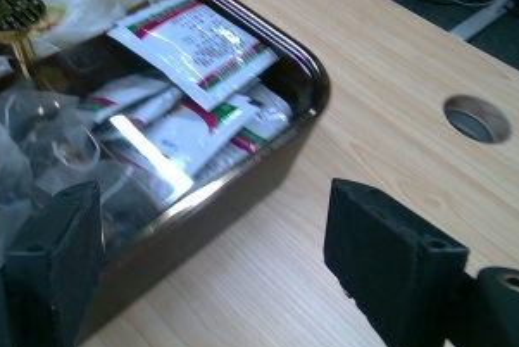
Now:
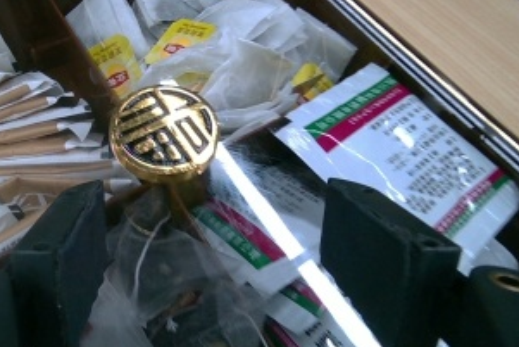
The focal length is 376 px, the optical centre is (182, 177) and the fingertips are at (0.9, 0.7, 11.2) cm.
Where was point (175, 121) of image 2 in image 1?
[18, 10]
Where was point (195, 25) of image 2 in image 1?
out of view
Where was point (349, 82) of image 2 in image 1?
[163, 2]
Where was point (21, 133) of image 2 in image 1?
out of view
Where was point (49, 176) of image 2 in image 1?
out of view
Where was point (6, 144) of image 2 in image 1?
out of view
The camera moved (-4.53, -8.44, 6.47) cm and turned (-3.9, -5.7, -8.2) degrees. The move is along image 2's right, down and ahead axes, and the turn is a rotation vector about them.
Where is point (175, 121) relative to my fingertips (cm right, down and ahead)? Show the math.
Match in image 1: (18, 10)
Lens distortion: small
With the camera's turn undone = (18, 10) rotated by (3.9, 5.7, 8.2) degrees = (83, -34)
Shift in y = -34 − 121 = -155 px
Pixels from centre = -34 − 177 = -211 px
Depth = (focal length × move down − pixels from centre × move ahead) / shift = (376 × (-8.44) − (-211) × 6.47) / (-155) = (-3173.44 − (-1365.17)) / (-155) = -1808.27 / (-155) = 11.7 cm
Right of the camera = (x − centre x) × depth / focal length = (175 − 182) × 11.7 / 376 = -0.2 cm
Down from the camera = (y − centre y) × depth / focal length = (121 − 177) × 11.7 / 376 = -1.7 cm
From the fingertips = (right, down, depth) − fingertips = (-0.2, -1.7, 11.7) − (0.9, 0.7, 11.2) = (-1.1, -2.4, 0.5) cm
Between the fingers? no
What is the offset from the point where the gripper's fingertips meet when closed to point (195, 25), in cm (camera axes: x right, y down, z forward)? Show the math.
Match in image 1: out of view, so can't triangulate
Estimated depth ≈ 18.6 cm
Right of the camera = (x − centre x) × depth / focal length = (195 − 182) × 18.6 / 376 = 0.6 cm
Down from the camera = (y − centre y) × depth / focal length = (25 − 177) × 18.6 / 376 = -7.5 cm
From the fingertips = (right, down, depth) − fingertips = (0.6, -7.5, 18.6) − (0.9, 0.7, 11.2) = (-0.3, -8.2, 7.4) cm
Between the fingers? no
